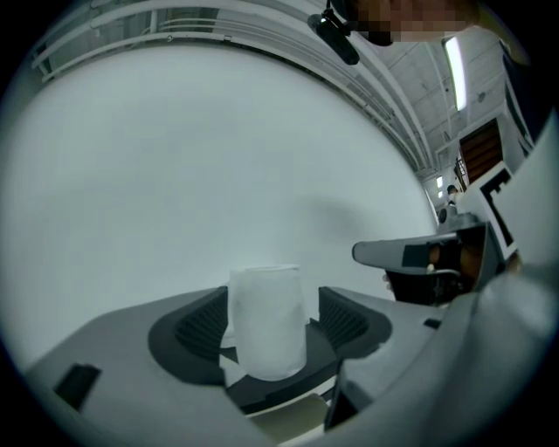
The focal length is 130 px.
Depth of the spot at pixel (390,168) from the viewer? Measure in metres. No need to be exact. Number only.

0.70

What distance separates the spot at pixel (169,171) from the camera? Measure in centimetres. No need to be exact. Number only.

15

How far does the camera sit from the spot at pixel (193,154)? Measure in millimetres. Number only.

178

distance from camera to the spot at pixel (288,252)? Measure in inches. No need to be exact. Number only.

8

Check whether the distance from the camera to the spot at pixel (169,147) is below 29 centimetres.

Yes

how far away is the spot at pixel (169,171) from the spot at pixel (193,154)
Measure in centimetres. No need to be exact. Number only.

5

